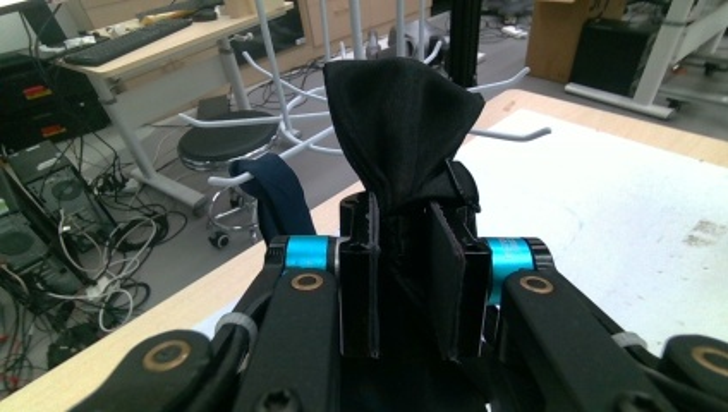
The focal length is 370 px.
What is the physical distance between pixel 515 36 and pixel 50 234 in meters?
3.008

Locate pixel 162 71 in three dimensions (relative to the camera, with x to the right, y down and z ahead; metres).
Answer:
(-0.864, -0.576, 1.585)

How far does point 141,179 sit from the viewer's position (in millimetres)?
1696

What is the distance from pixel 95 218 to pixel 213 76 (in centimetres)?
83.4

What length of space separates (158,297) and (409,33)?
6.443 ft

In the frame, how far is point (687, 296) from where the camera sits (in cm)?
33.3

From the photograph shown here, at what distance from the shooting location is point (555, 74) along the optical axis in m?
2.099

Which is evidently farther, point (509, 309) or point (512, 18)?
point (512, 18)

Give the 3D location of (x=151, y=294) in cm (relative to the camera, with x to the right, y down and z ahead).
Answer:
(-71.5, 29.9, 124.9)

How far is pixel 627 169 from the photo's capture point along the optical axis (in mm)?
477

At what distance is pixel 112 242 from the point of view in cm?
142.1

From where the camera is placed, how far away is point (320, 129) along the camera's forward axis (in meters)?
2.006

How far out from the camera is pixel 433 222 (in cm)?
8.5

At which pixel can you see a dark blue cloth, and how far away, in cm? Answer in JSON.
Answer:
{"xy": [277, 196], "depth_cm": 17.5}

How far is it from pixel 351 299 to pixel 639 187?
0.498 m

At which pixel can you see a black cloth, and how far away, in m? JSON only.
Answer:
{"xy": [399, 129], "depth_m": 0.084}

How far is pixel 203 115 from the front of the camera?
2159 mm

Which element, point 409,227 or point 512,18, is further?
point 512,18
